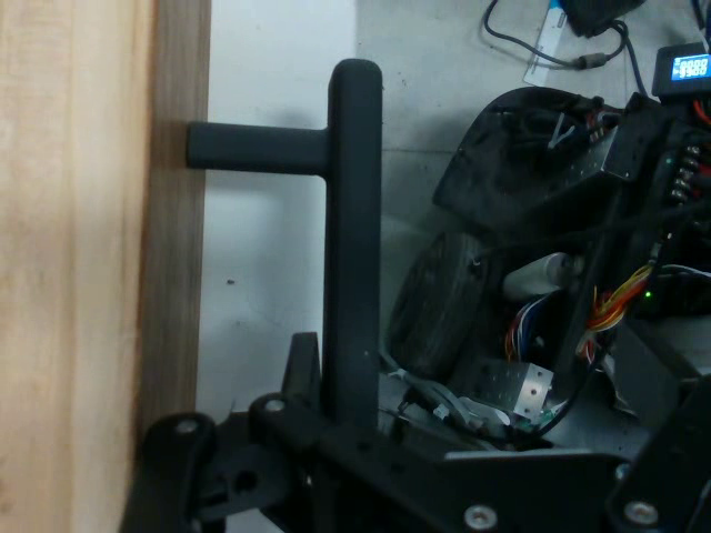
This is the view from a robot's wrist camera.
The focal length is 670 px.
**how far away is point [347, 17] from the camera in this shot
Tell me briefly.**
Seen from the camera, point [347, 17] lies at a depth of 26.3 centimeters.

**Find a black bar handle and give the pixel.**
[354, 222]

